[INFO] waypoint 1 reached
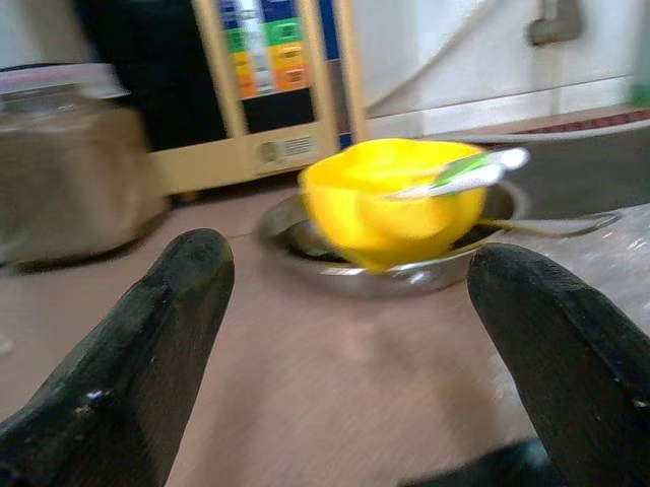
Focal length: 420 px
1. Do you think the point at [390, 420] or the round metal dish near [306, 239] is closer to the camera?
The point at [390, 420]
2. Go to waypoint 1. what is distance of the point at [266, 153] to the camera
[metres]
0.40 meters
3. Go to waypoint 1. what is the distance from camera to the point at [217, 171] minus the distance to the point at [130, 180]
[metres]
0.07 meters
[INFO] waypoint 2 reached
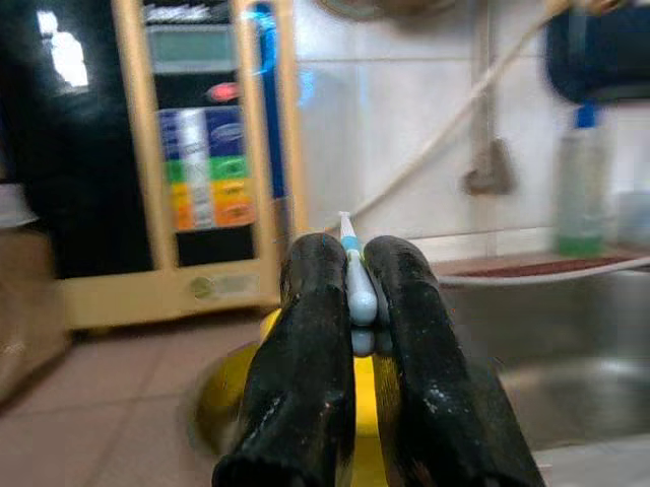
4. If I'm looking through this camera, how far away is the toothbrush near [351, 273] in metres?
0.09 meters
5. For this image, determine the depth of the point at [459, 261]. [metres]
0.58 meters
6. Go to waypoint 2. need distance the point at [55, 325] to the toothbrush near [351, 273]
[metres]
0.32 meters
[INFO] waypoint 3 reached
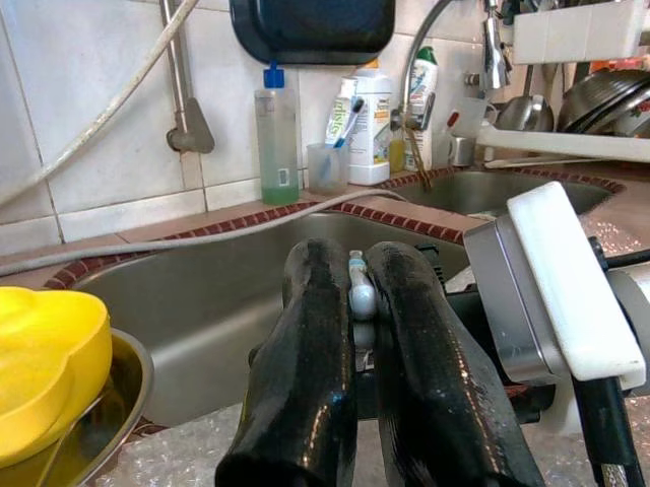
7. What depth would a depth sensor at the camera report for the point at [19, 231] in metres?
0.46 meters
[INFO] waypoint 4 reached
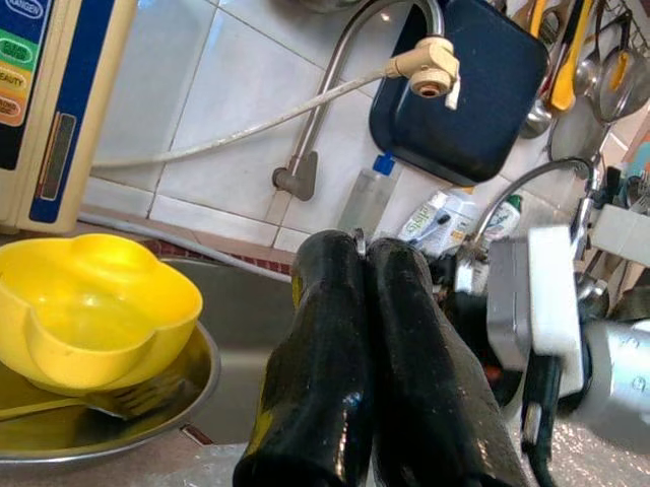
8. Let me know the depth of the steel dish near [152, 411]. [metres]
0.22 meters
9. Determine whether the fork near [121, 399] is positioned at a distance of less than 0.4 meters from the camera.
Yes
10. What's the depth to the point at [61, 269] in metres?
0.25 meters
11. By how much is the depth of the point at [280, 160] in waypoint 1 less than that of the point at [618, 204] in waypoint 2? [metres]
0.19 meters
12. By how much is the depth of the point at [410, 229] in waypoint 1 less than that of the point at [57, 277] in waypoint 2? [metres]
0.14 meters
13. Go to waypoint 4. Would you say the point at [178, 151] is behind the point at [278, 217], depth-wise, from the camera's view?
No
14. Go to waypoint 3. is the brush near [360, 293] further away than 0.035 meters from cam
Yes
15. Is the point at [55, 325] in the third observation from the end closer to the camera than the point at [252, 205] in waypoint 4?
Yes
